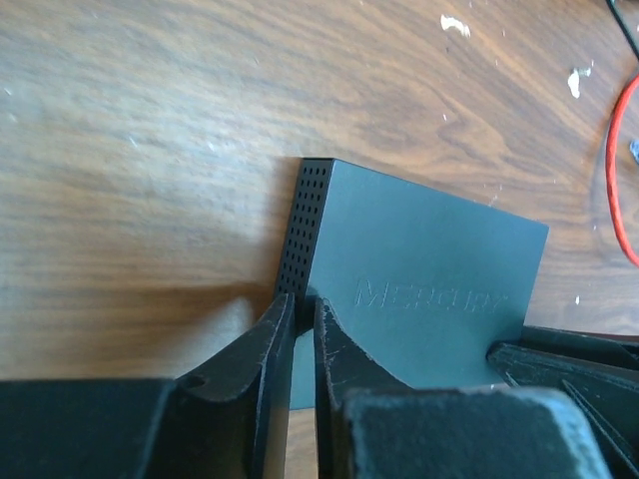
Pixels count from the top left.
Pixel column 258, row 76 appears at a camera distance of 15 cm.
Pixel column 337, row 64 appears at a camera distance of 16 cm.
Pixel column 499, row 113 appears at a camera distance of 23 cm.
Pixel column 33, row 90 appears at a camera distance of 11 cm.
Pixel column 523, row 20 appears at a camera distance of 22 cm.
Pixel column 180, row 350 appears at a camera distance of 15 cm.
